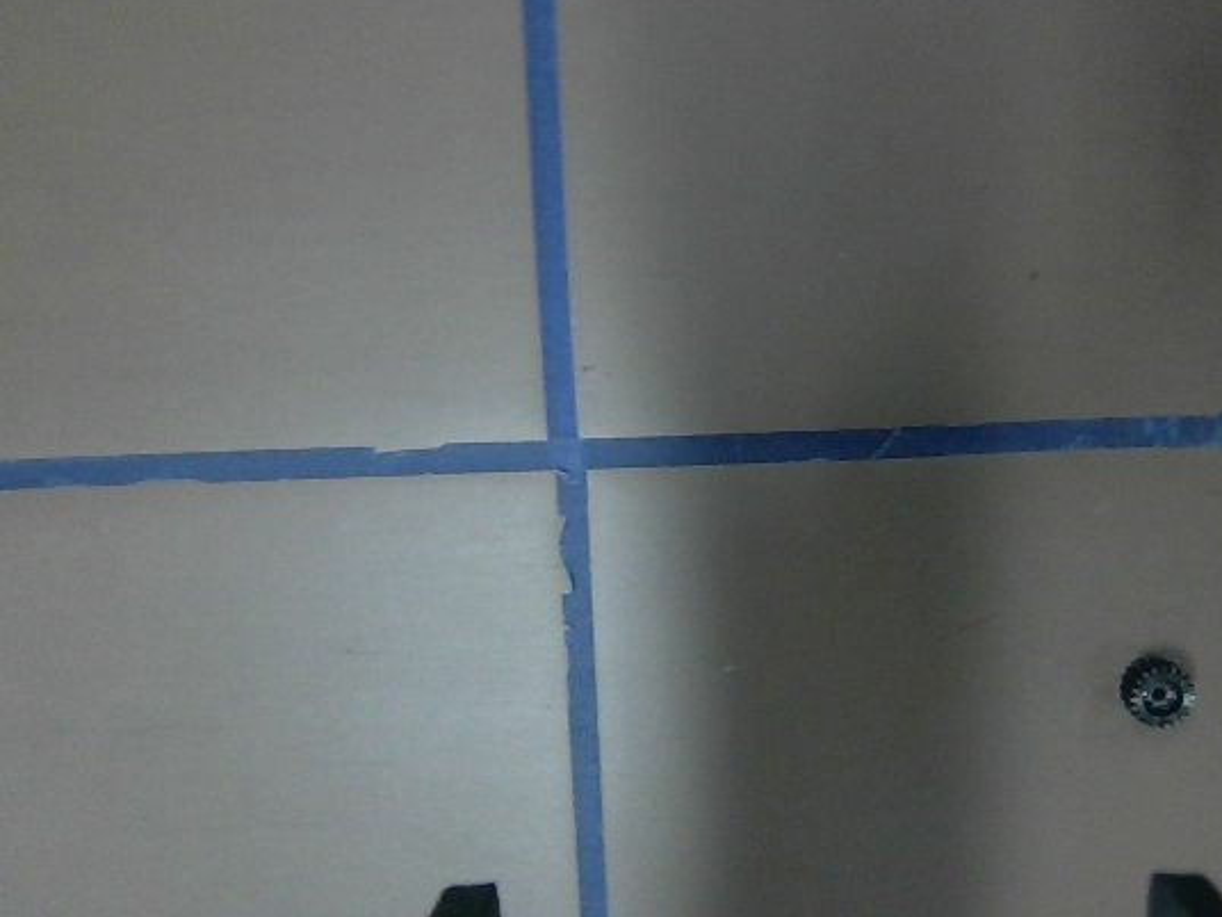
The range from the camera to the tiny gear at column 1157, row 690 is 13.9 inches.
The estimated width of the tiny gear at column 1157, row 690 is 1.0 inches.
